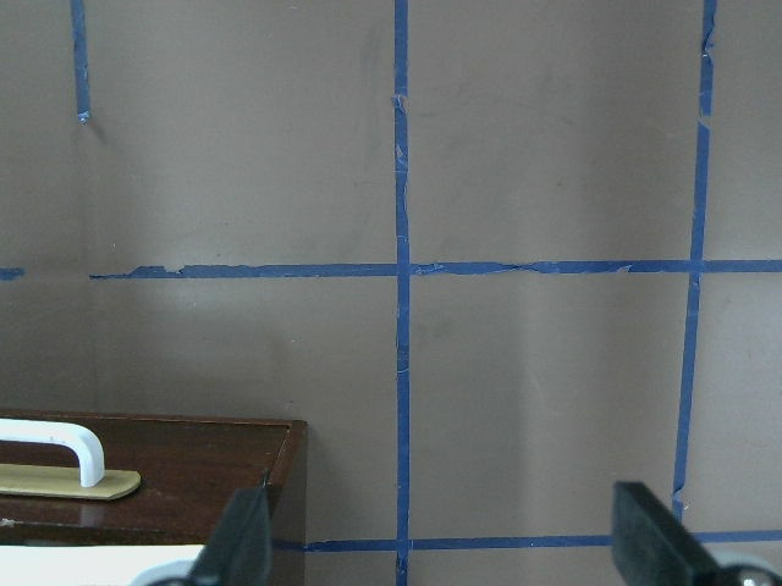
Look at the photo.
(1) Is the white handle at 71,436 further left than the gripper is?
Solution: yes
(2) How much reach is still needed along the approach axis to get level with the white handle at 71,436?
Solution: approximately 0.143 m
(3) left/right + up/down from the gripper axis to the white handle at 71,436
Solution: left by 0.187 m, down by 0.032 m
